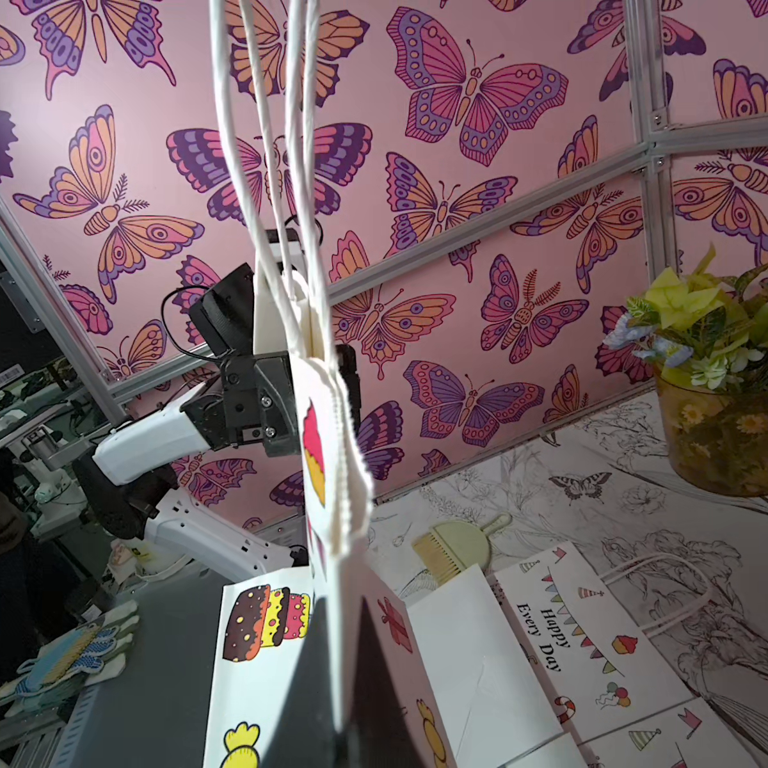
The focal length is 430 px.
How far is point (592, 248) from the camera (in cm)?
79.1
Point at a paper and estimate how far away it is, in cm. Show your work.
Pixel: (612, 678)
Edge pixels: (536, 663), (631, 618)
Size in the image = sqrt((631 - 536)**2 + (663 - 618)**2) = 105 px
Actual size ~ 12.3 cm
Depth = focal length * actual size / size in the image = 430 * 12.3 / 105 = 50.4 cm
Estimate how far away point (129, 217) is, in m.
0.698
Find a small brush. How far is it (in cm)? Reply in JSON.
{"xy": [454, 545], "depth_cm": 70.1}
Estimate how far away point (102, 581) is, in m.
1.010
